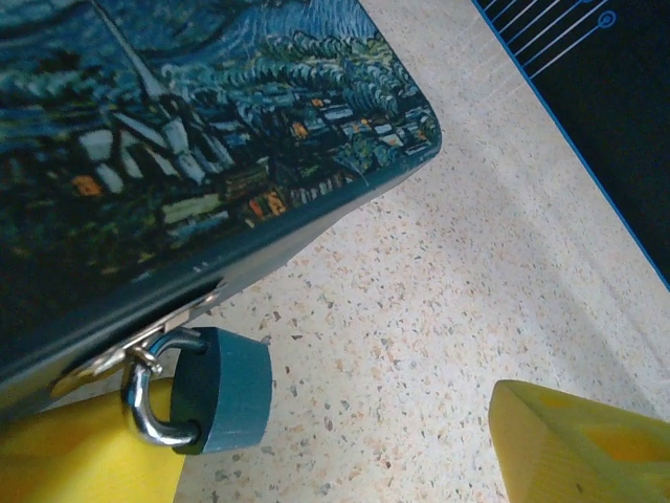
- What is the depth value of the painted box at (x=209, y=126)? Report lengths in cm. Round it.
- 6 centimetres
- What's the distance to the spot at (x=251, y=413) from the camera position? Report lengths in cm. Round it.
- 8 centimetres
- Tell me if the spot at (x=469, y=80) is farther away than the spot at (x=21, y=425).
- Yes
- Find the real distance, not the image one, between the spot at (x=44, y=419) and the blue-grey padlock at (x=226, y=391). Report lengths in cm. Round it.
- 3 centimetres
